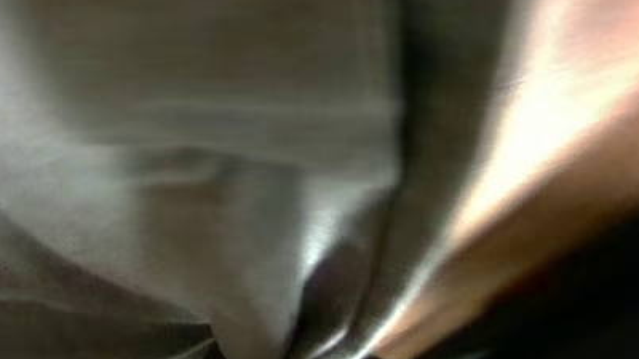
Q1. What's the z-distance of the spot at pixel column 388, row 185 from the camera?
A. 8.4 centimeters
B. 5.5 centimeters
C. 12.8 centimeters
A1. A

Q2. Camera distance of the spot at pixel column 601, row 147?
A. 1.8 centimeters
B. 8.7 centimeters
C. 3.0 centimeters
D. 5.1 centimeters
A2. B

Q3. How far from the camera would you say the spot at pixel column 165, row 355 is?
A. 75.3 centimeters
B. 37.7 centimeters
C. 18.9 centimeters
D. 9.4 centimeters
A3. D

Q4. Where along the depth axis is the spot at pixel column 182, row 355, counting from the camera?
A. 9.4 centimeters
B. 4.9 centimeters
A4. A

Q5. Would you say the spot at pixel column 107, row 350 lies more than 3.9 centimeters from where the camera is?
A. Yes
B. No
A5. A

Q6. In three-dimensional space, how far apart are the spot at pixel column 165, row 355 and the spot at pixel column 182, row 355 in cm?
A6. 0.4 centimeters

